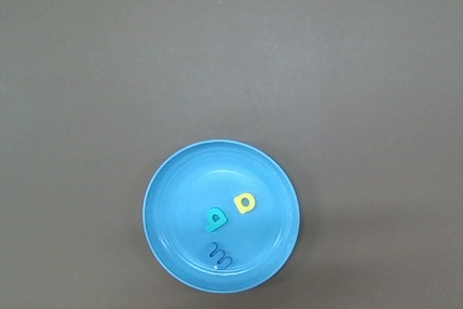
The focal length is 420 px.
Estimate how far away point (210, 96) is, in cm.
52.4
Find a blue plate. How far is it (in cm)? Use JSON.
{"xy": [221, 207], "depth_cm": 54.3}
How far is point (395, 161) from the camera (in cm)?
53.8
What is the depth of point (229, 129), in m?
0.531
